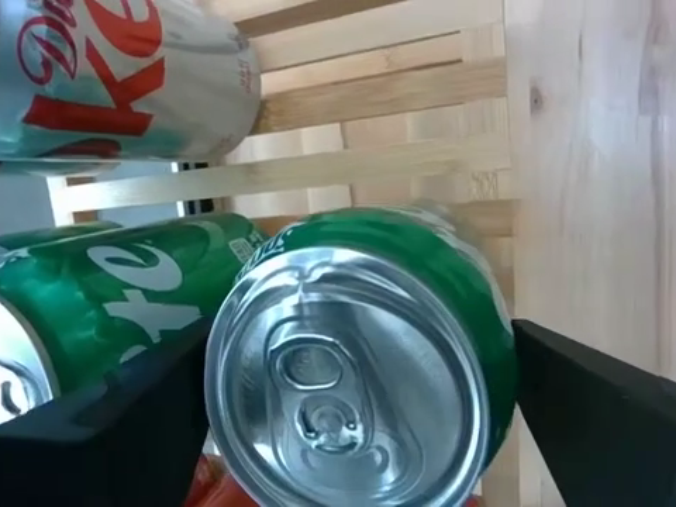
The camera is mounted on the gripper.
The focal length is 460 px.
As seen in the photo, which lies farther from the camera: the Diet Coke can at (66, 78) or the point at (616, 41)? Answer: The point at (616, 41) is further.
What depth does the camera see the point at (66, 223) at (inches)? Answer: 10.4in, roughly.
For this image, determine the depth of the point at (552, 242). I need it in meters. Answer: 0.331m, roughly.
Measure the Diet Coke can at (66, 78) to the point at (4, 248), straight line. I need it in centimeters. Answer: 10.1cm
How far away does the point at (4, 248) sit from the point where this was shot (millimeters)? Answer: It's roughly 177mm from the lens.
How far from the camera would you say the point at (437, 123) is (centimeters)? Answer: It's 18.4cm away.
